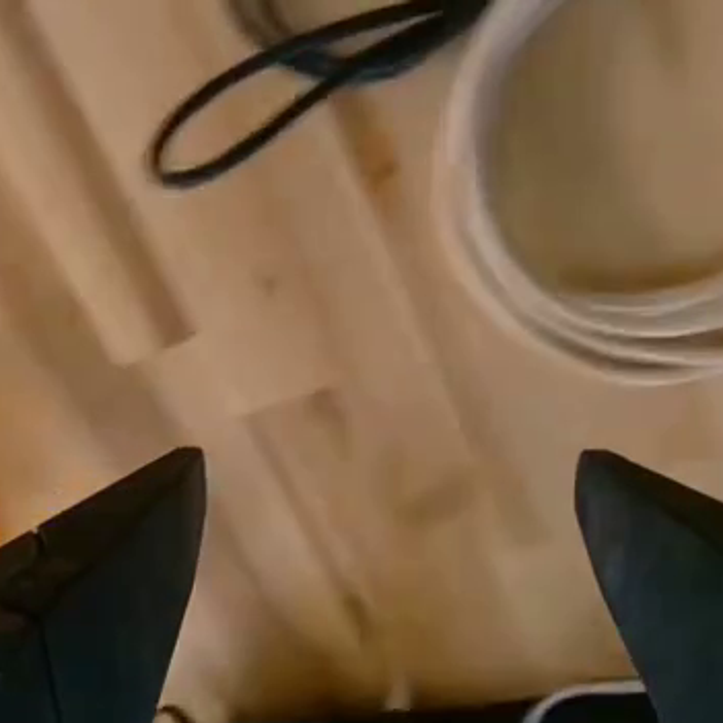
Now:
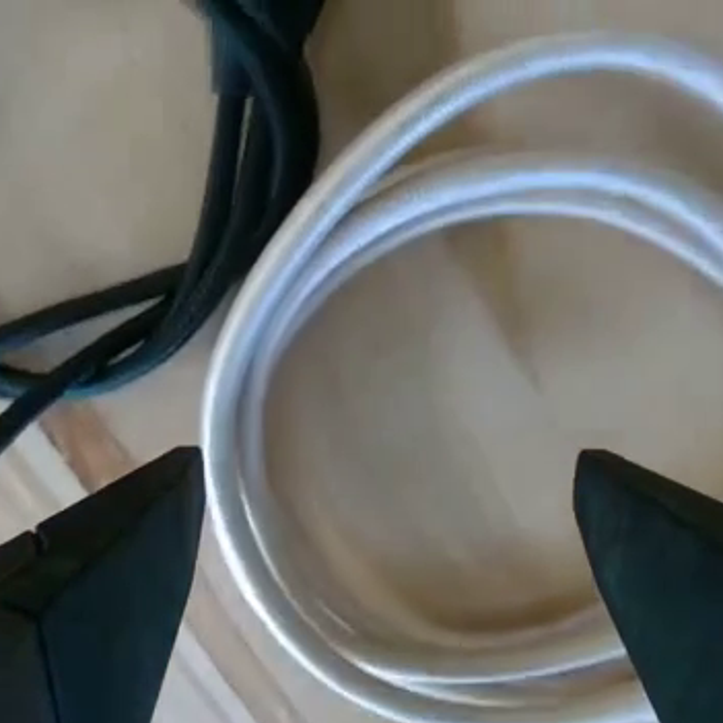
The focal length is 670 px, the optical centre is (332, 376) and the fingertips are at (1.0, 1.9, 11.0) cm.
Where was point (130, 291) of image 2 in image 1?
[416, 5]
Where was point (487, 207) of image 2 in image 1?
out of view
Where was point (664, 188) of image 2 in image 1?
out of view
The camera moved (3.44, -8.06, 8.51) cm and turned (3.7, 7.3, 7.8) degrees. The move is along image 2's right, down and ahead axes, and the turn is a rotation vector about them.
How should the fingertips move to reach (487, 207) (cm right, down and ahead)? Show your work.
Same point in image 1: out of view, so can't triangulate
Depth by eye ≈ 11.8 cm
Right of the camera = (x - centre x) * depth / focal length = (487 - 332) * 11.8 / 670 = 2.7 cm
Down from the camera = (y - centre y) * depth / focal length = (207 - 376) * 11.8 / 670 = -3.0 cm
From the fingertips = (right, down, depth) - fingertips = (2.7, -3.0, 11.8) - (1.0, 1.9, 11.0) = (1.7, -4.9, 0.8) cm
If I closed now, would that point be between the fingertips? no
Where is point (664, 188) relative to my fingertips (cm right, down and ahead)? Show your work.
Same point in image 1: out of view, so can't triangulate
Depth by eye ≈ 11.3 cm
Right of the camera = (x - centre x) * depth / focal length = (664 - 332) * 11.3 / 670 = 5.6 cm
Down from the camera = (y - centre y) * depth / focal length = (188 - 376) * 11.3 / 670 = -3.2 cm
From the fingertips = (right, down, depth) - fingertips = (5.6, -3.2, 11.3) - (1.0, 1.9, 11.0) = (4.6, -5.1, 0.3) cm
If I closed now, would that point be between the fingertips? no
